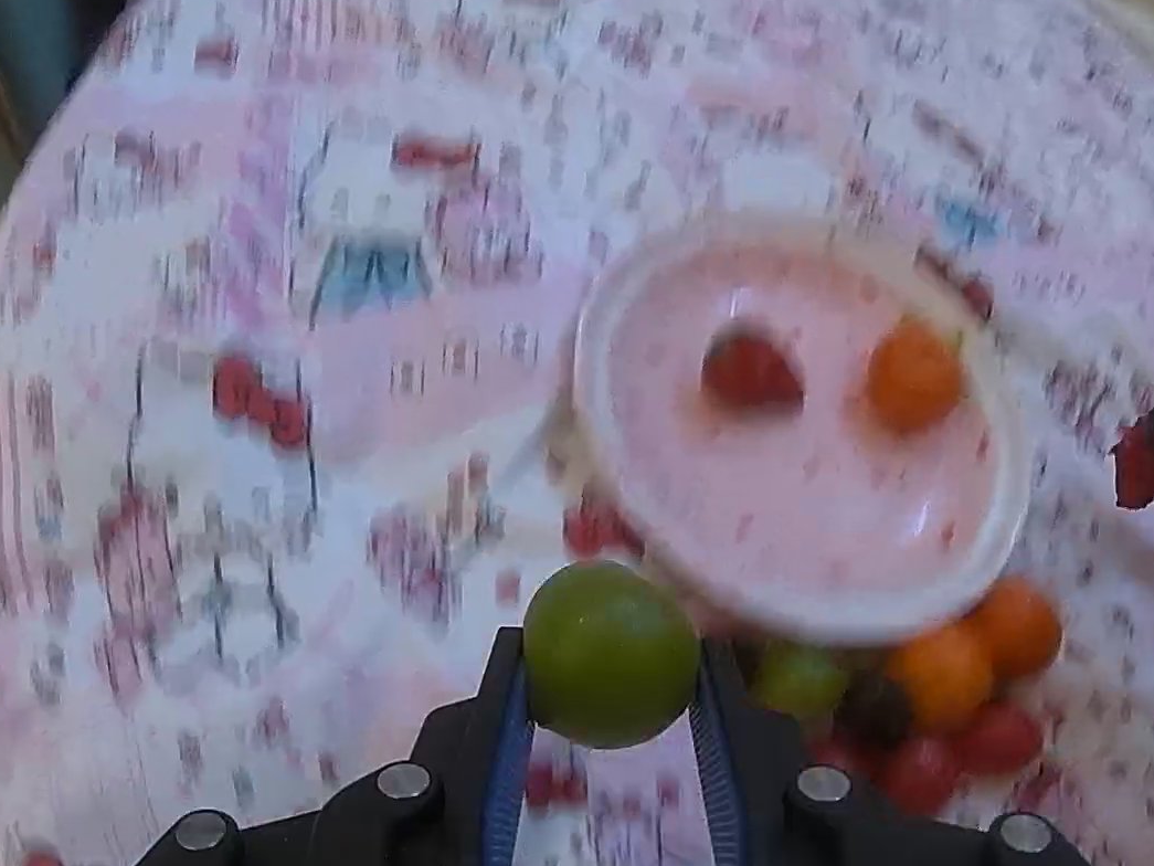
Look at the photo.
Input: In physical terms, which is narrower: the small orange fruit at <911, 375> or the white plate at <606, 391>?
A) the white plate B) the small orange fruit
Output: B
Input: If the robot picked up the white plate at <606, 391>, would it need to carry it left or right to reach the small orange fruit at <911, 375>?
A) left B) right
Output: B
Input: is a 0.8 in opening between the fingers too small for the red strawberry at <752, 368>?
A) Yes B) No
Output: A
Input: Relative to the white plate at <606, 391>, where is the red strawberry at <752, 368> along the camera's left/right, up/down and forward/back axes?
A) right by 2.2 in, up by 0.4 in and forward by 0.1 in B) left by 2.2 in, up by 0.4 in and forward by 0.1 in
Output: A
